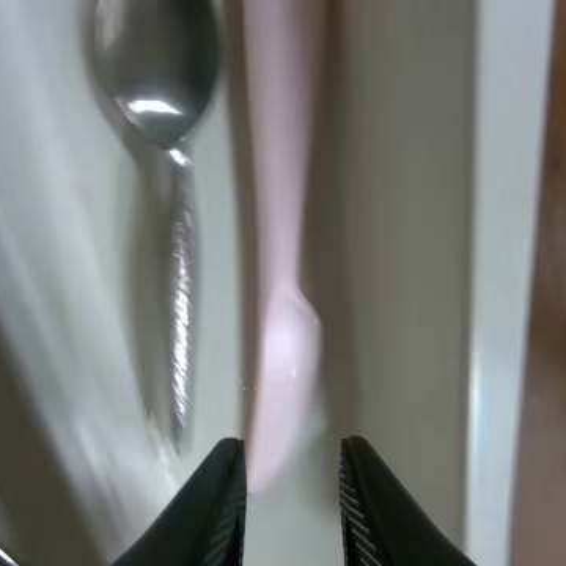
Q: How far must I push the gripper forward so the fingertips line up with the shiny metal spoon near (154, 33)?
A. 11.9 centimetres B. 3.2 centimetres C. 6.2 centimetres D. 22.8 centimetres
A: C
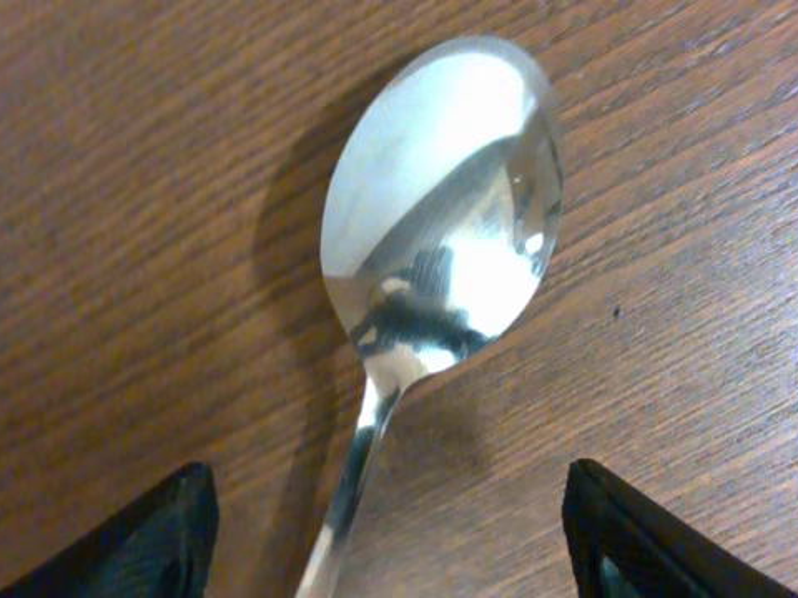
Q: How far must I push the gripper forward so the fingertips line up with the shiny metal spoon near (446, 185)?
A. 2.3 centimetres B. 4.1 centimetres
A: A
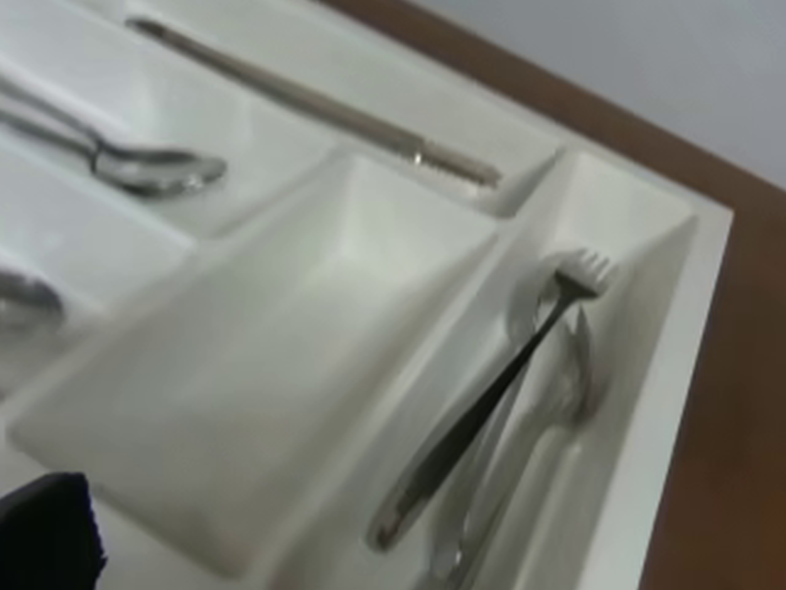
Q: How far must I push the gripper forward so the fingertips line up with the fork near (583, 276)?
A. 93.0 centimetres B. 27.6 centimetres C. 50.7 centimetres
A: B
